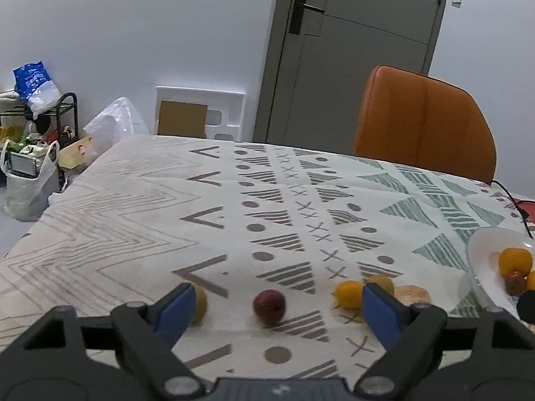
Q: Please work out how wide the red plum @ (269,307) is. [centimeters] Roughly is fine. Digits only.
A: 2
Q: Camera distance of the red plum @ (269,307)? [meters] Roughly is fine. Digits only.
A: 0.23
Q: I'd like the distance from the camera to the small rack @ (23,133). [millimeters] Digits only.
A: 1375
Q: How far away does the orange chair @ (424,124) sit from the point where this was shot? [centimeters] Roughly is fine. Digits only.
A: 82
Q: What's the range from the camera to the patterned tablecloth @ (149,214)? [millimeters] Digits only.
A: 316
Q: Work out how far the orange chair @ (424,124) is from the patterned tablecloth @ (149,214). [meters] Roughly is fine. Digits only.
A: 0.76
